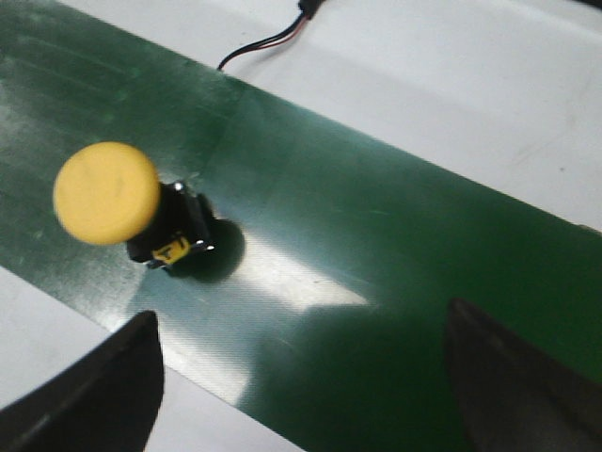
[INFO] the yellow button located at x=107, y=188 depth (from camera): 6.0 in
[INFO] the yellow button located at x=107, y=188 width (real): 1.4 in
